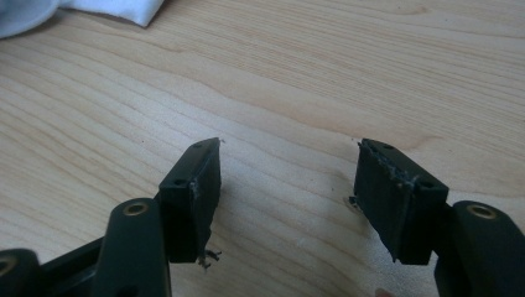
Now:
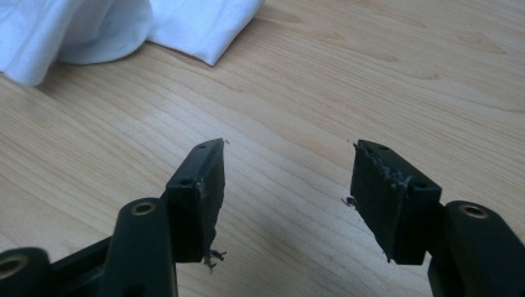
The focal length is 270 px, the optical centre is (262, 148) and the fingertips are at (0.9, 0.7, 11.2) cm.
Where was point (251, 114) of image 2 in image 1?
[192, 75]
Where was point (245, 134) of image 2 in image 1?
[187, 99]
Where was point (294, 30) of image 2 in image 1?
out of view
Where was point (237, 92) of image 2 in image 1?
[174, 52]
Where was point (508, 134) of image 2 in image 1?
[524, 64]
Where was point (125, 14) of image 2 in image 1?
out of view
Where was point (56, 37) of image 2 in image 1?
out of view
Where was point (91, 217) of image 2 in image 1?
out of view
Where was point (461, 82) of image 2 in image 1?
[456, 12]
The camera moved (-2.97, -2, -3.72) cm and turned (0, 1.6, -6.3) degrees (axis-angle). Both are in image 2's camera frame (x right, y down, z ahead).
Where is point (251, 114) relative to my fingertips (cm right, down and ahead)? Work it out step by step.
Same point in image 1: (192, 75)
Lens distortion: small
Corrected for the turn = (192, 75) rotated by (0, -1.6, 6.3) degrees = (192, 67)
Disparity in x = 192 - 251 = -59 px
Pixels from centre = 192 - 262 = -70 px
Depth = (focal length · move right - pixels from centre · move ahead) / disparity = (270 · (-2.97) - (-70) · (-3.72)) / (-59) = (-801.9 - 260.4) / (-59) = -1062.3 / (-59) = 18.0 cm
Right of the camera = (x - centre x) · depth / focal length = (251 - 262) · 18.0 / 270 = -0.7 cm
Down from the camera = (y - centre y) · depth / focal length = (114 - 148) · 18.0 / 270 = -2.3 cm
Offset = (right, down, depth) - fingertips = (-0.7, -2.3, 18.0) - (0.9, 0.7, 11.2) = (-1.6, -3.0, 6.8) cm
Would the fingertips close on that exact spot? no
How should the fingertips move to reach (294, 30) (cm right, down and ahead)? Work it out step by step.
Same point in image 1: out of view, so can't triangulate
Estimated depth ≈ 22.4 cm
Right of the camera = (x - centre x) · depth / focal length = (294 - 262) · 22.4 / 270 = 2.7 cm
Down from the camera = (y - centre y) · depth / focal length = (30 - 148) · 22.4 / 270 = -9.8 cm
Offset = (right, down, depth) - fingertips = (2.7, -9.8, 22.4) - (0.9, 0.7, 11.2) = (1.8, -10.5, 11.2) cm
Would the fingertips close on that exact spot? no
